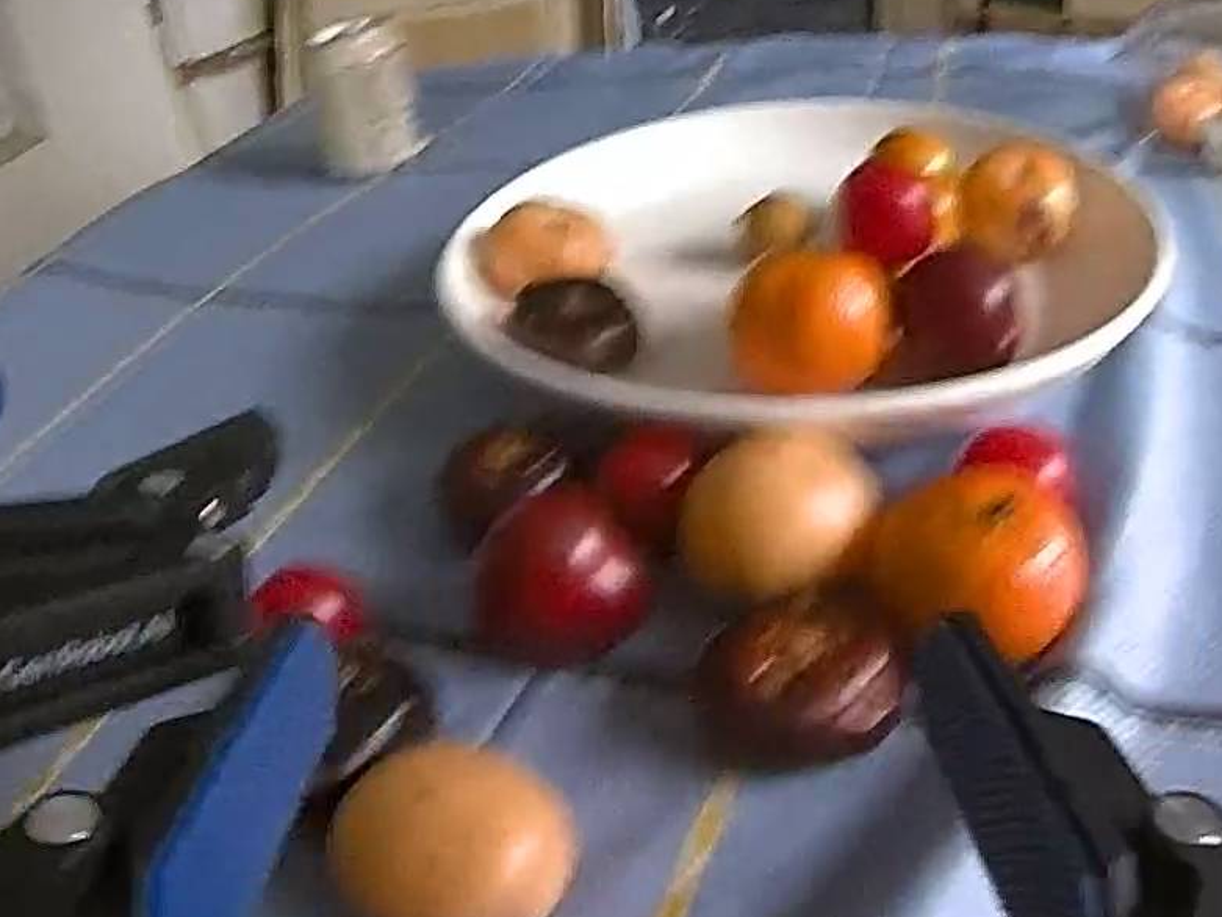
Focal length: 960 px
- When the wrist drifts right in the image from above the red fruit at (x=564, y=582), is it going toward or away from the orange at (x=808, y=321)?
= toward
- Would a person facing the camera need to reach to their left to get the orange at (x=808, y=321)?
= yes
